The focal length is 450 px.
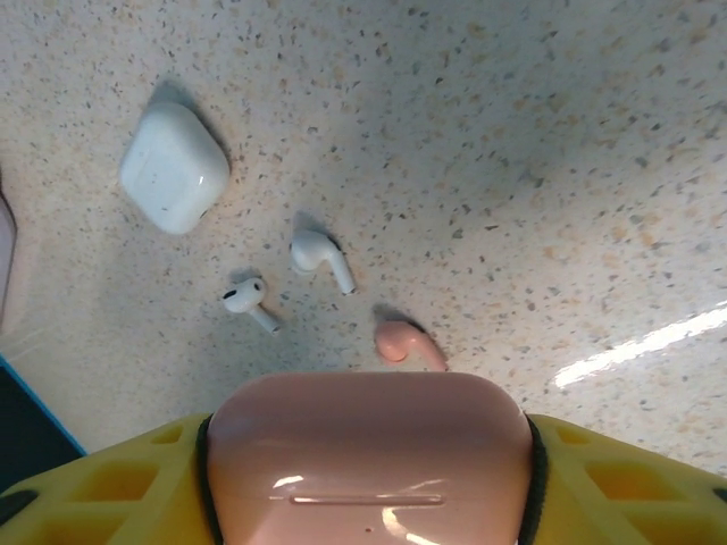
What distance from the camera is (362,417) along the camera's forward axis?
7.1 centimetres

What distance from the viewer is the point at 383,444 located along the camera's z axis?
69 mm

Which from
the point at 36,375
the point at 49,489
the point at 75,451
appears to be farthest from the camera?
the point at 75,451

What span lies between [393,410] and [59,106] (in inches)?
10.52

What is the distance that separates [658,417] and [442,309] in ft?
0.259

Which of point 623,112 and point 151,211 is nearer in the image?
point 623,112

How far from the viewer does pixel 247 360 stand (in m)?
0.260

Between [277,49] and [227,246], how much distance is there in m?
0.100

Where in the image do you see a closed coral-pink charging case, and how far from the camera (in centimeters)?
(368, 449), 6.9 centimeters

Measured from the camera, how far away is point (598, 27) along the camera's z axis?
107 mm

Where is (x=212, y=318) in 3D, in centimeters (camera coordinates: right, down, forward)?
(-8.8, 2.4, 25.8)

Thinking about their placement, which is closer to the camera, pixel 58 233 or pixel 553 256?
pixel 553 256

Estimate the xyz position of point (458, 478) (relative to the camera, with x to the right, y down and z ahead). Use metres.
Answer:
(0.014, 0.031, 0.069)

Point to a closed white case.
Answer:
(174, 168)

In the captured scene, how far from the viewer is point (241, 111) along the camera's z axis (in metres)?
0.177

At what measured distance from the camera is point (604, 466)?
0.069 m

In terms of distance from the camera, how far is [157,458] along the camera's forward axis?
7.3cm

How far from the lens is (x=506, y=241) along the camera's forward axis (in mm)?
144

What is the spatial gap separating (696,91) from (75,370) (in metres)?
0.514
